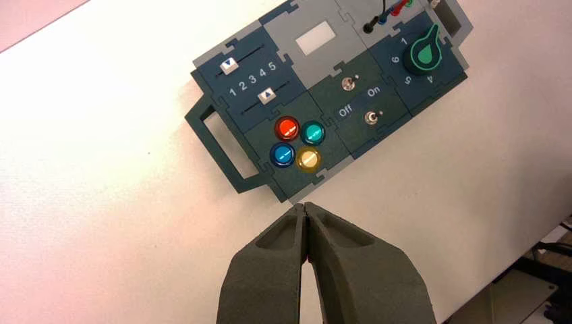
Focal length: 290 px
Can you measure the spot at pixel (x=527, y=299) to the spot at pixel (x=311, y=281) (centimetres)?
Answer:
around 49.4 cm
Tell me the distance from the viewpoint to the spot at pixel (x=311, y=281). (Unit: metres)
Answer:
around 0.464 m
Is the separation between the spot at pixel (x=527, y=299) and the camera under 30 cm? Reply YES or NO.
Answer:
NO
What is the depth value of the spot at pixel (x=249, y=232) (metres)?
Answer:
around 0.453 m
